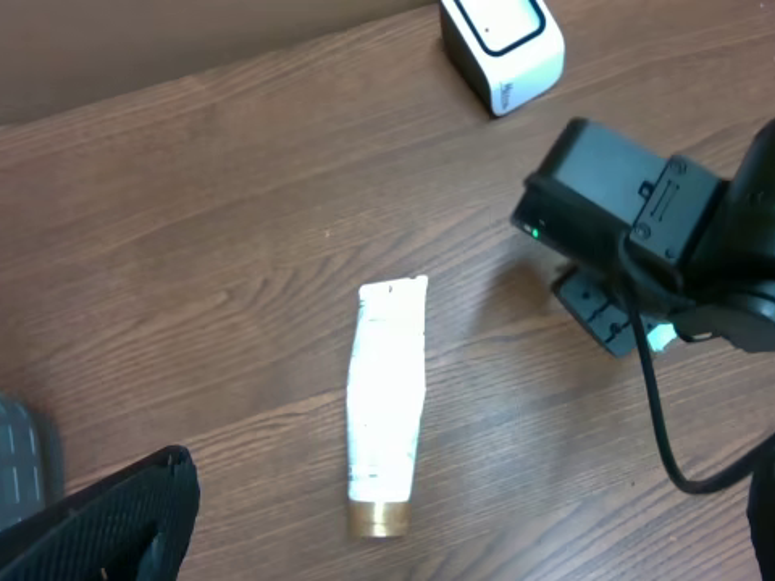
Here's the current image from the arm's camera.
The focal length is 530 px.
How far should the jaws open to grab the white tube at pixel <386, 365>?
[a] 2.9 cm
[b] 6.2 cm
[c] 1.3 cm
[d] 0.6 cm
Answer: b
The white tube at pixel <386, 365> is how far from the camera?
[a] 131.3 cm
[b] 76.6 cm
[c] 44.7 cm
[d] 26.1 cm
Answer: c
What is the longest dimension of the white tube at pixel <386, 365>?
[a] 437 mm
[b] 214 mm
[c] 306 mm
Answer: b
